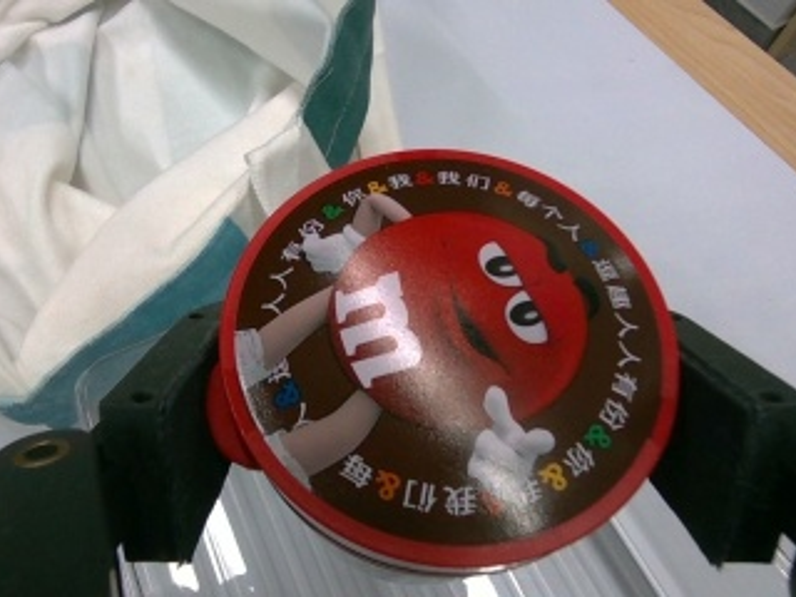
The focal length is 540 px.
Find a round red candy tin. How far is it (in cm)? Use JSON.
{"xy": [451, 361], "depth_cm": 7.7}
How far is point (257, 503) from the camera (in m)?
0.21
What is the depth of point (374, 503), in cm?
6.8
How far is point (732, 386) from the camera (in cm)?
7.0
